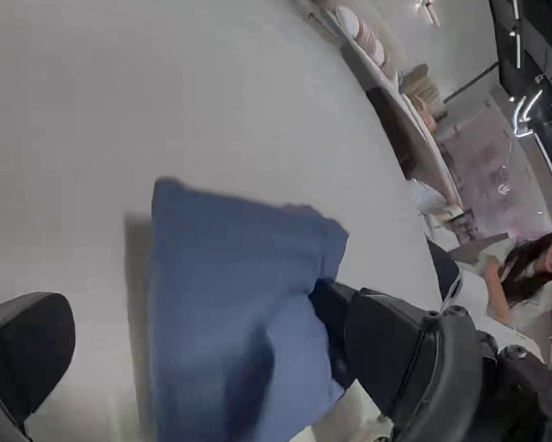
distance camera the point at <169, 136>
about 18.6 centimeters
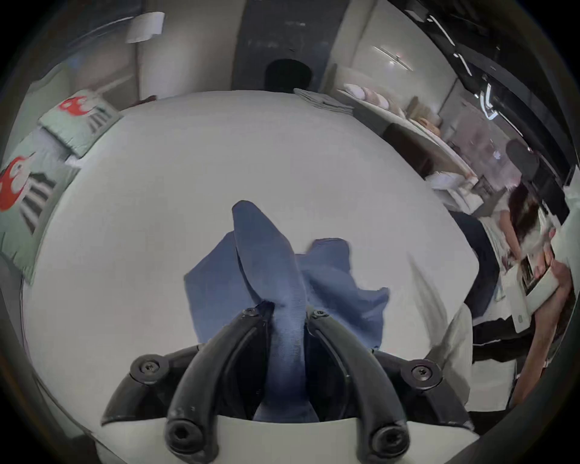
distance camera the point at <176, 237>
about 23.3 centimeters
